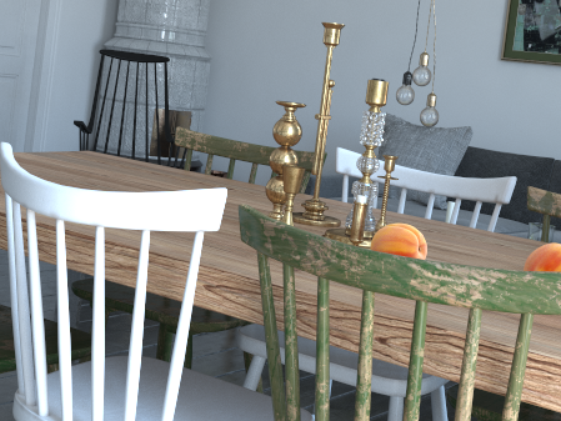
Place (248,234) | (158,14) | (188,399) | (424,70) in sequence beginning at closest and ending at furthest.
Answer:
(248,234), (188,399), (424,70), (158,14)

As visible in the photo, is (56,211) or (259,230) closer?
(259,230)

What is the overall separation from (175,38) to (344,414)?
405cm

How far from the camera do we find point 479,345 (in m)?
1.40

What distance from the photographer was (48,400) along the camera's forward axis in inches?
67.7

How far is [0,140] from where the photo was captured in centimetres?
678

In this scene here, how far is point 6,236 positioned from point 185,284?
0.38 meters

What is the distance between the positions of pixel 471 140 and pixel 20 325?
16.4ft

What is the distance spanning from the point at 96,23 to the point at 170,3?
593mm

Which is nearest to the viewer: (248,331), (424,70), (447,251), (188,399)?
(188,399)

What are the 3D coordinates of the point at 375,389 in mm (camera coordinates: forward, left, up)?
(2224, -184, -347)

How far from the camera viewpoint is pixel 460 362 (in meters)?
1.41

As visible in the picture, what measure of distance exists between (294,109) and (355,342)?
0.63 metres

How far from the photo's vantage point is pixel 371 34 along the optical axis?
6777mm

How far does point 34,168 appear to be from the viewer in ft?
8.46

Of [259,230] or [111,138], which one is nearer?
[259,230]

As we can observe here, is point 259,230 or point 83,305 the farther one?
point 83,305

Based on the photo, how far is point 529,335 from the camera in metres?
1.32

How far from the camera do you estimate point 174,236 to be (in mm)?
1853

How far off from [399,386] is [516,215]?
3.80m

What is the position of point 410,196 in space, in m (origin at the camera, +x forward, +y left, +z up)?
(5.90, -0.68, 0.08)

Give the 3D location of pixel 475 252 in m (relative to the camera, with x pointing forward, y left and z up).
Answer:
(2.14, -0.37, -0.08)

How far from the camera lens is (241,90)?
24.0ft
